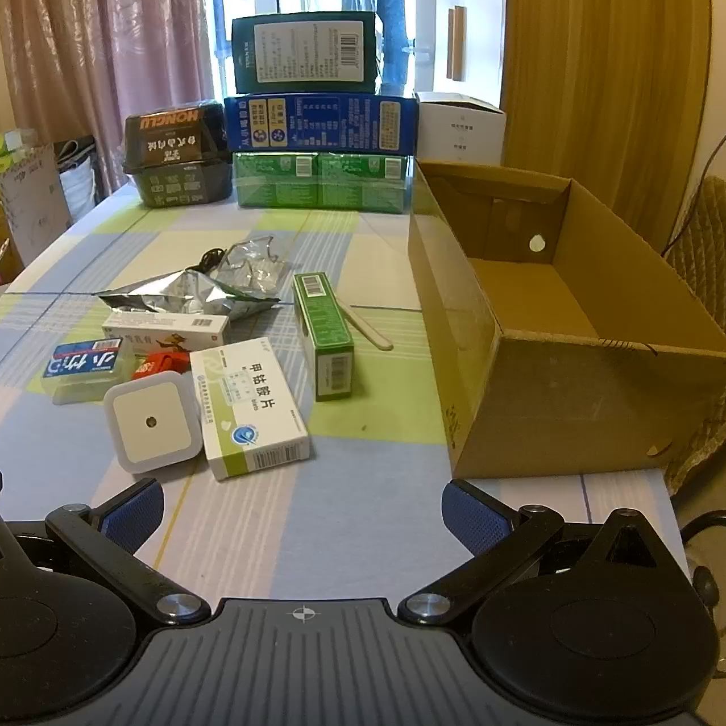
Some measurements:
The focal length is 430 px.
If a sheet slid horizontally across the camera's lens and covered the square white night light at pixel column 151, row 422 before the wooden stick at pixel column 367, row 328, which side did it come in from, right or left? Left
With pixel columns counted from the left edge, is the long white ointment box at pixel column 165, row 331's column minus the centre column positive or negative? Negative
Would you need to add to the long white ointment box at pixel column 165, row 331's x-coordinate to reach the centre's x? Yes
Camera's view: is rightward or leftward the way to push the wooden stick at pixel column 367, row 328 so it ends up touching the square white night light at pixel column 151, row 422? Leftward
